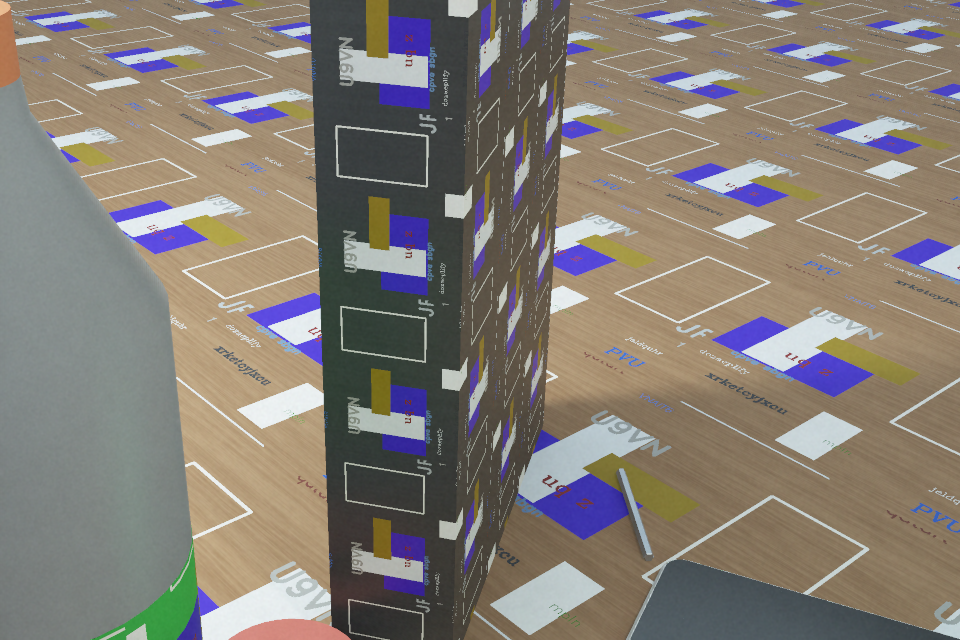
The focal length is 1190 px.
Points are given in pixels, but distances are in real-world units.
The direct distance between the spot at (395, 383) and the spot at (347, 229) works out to 7 centimeters.
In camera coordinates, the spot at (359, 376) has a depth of 47 centimeters.
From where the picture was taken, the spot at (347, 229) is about 44 centimeters away.
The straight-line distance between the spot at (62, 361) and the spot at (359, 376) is 19 centimeters.
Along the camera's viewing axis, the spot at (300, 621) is 52 centimeters out.
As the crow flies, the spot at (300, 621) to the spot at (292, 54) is 101 centimeters.
